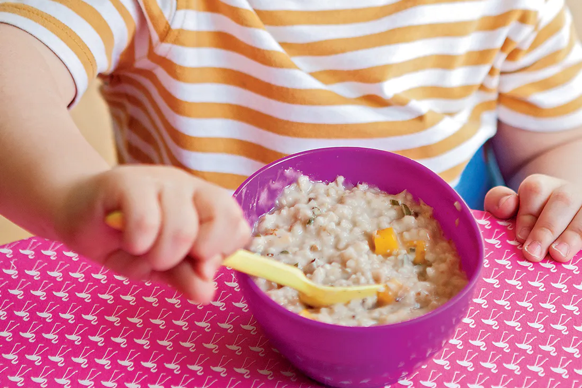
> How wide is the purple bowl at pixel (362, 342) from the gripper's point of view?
Probably around 11.3 centimeters.
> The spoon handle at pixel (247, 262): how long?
9.8 centimeters, roughly.
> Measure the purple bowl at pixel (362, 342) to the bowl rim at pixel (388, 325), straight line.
1.4 centimeters
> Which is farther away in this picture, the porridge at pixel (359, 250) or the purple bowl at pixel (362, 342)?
Farther: the porridge
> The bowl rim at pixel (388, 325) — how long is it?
It's about 11.7 centimeters long.
